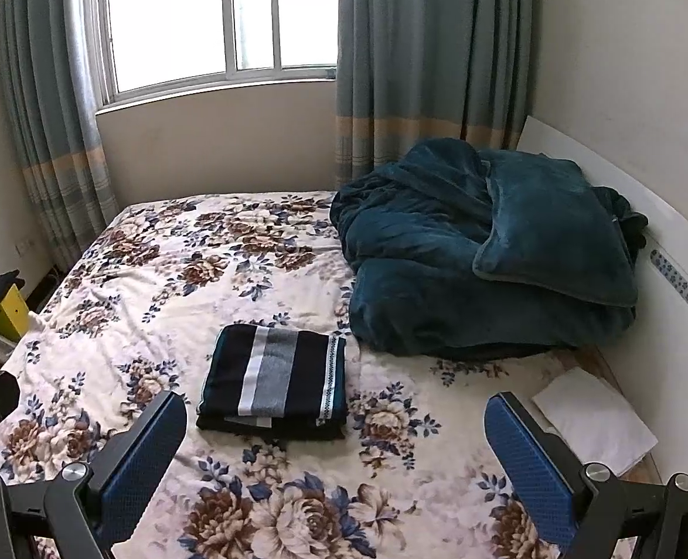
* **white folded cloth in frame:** yes
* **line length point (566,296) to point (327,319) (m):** 0.644
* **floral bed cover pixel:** (150,292)
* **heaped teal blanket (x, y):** (490,256)
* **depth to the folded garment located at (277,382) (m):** 0.793
